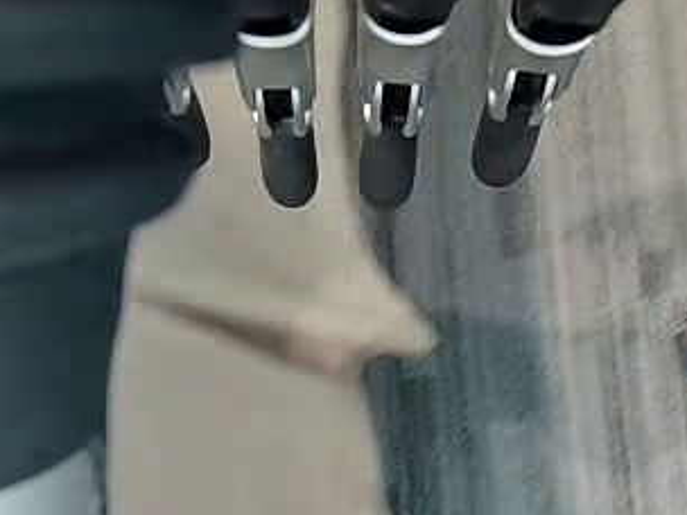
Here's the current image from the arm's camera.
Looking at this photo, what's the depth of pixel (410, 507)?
Approximately 63.3 cm.
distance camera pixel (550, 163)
Approximately 65.2 cm.
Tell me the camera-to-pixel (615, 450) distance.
Approximately 57.4 cm.
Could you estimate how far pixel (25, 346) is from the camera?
Approximately 5.8 cm.
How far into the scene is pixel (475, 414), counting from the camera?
Approximately 62.5 cm.
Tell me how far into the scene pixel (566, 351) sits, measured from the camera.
Approximately 60.4 cm.
